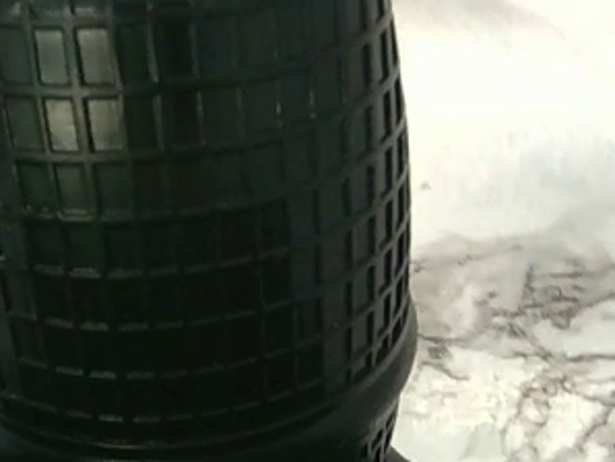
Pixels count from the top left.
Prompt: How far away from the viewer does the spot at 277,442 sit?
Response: 7.8 centimeters.

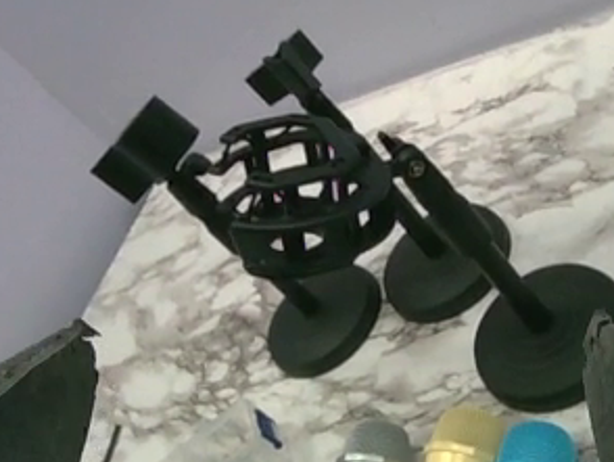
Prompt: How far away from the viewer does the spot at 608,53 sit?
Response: 69.7 centimeters.

